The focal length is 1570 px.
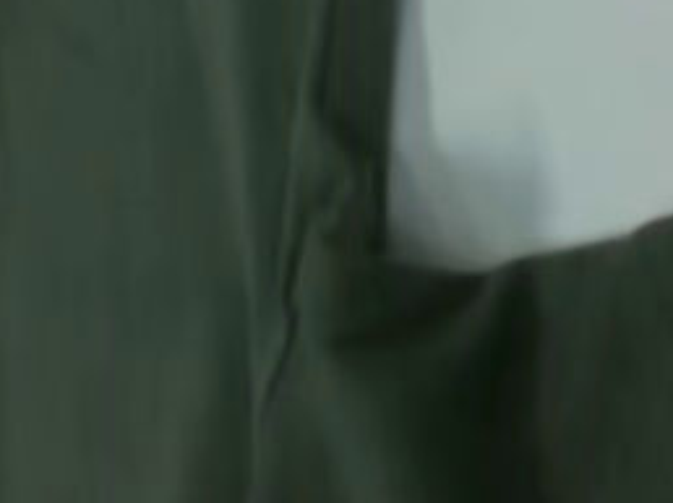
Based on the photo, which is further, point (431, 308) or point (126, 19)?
point (126, 19)

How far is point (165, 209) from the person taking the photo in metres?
0.298

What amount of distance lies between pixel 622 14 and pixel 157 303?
10.8cm

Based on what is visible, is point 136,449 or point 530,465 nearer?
point 530,465

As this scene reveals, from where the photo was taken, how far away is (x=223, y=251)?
28.6 centimetres

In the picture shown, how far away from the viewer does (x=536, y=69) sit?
0.246 meters

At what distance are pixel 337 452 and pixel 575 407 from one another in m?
0.040

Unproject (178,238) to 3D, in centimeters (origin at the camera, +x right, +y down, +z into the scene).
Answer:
(-2.9, -0.2, 29.5)

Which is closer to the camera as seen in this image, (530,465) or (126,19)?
(530,465)

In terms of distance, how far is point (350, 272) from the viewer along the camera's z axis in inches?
10.18

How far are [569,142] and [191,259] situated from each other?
3.24 inches

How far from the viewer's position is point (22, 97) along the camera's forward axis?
33.4 cm

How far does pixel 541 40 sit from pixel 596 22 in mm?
10

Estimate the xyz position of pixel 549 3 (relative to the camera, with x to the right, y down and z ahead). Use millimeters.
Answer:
(33, -39, 245)

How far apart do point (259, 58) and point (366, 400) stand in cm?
7.0

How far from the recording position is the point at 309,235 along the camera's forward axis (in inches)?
10.57

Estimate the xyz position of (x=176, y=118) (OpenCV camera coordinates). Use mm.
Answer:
(-31, -25, 299)

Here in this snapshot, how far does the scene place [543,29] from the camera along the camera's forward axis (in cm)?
24.5

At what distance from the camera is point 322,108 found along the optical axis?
0.272 m

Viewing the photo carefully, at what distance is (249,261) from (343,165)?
2.6 cm

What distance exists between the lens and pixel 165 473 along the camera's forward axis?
0.952ft
